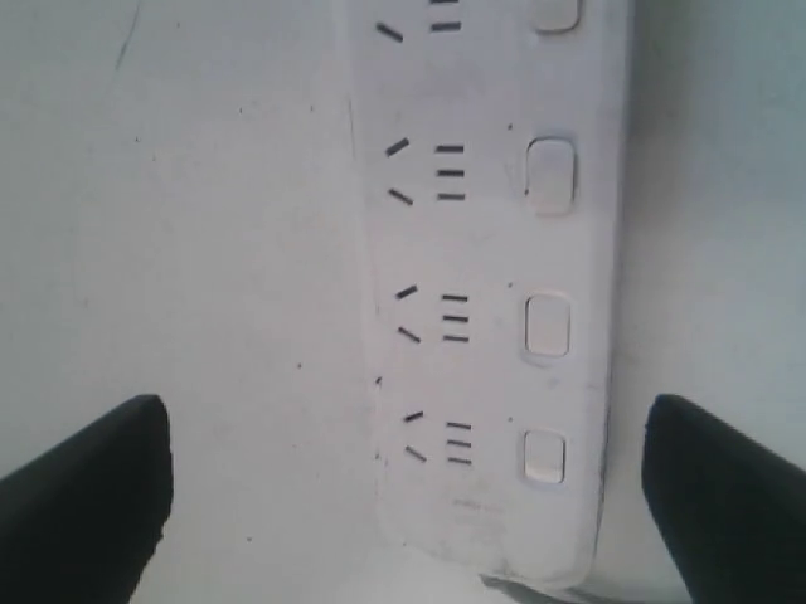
To get the power strip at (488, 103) straight ahead of the gripper, up or down in its camera view?
up
Hey, is the switch at (544, 447) within 3 centimeters of your fingertips right now?
no
How far should the hand move laterally to line up with the power strip in centimetres? Use signs: + is right.
1.9
how far is the power strip in front of gripper along the direction its pointing
In centimetres, please.
4.8
